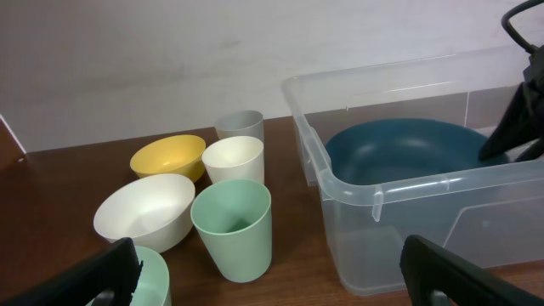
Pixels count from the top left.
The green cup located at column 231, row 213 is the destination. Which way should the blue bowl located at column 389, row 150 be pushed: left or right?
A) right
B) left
B)
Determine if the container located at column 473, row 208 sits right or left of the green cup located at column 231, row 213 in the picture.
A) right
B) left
A)
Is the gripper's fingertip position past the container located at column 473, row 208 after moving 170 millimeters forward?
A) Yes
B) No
A)
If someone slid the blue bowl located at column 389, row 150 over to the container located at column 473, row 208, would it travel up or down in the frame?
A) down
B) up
A)
